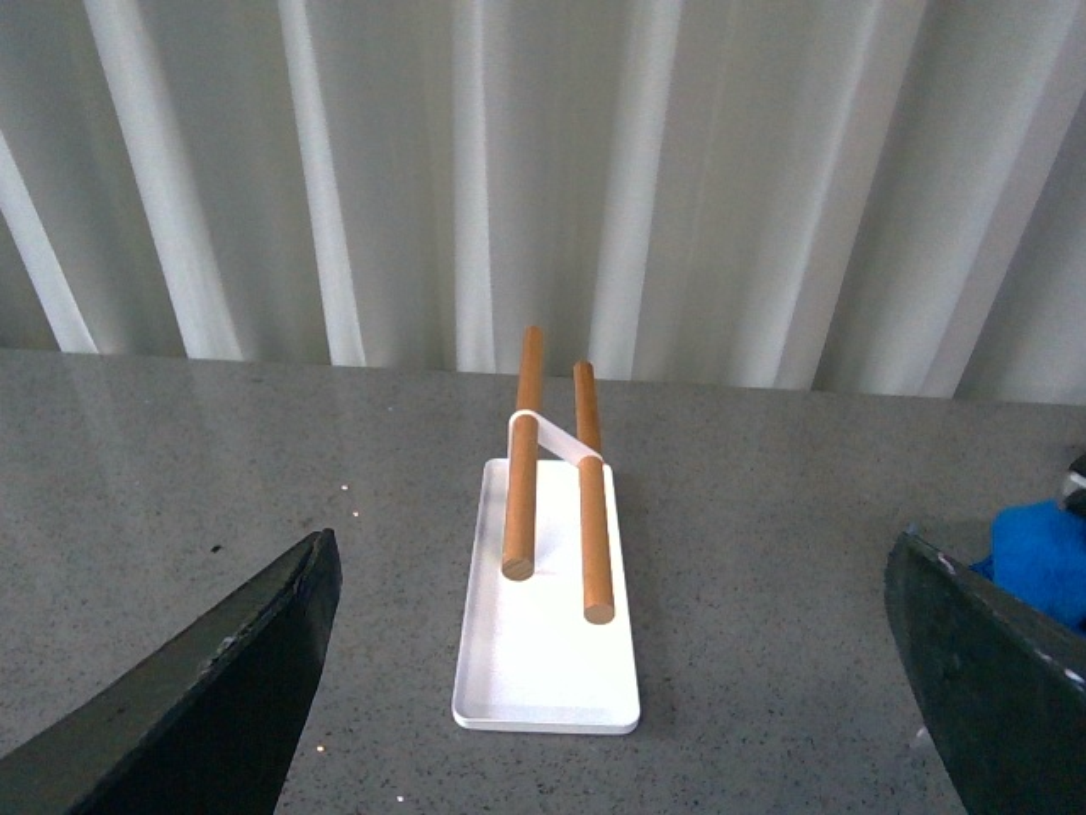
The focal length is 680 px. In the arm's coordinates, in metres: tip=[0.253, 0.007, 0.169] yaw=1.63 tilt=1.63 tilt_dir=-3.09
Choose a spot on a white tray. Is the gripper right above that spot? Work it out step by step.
White tray: at (540, 669)
Going straight down, the gripper lands: below the image
Offset right in the image ~ -0.002 m
Offset up in the image ~ 0.217 m
Image right, in the arm's axes = (cos(yaw), sin(yaw)) = (cos(1.63), sin(1.63)) = (-0.059, 0.998)
Image up, in the arm's axes = (-sin(yaw), cos(yaw)) = (-0.998, -0.059)
Move = offset right * image right + offset up * image up = -0.002 * (-0.059, 0.998) + 0.217 * (-0.998, -0.059) = (-0.216, -0.015) m
Goal = tip + move = (0.253, 0.007) + (-0.216, -0.015) = (0.037, -0.008) m
Length of the move = sqrt((-0.216)**2 + (-0.015)**2) = 0.217 m
Lined up (within 0.02 m)? 0.217 >= 0.02, so no
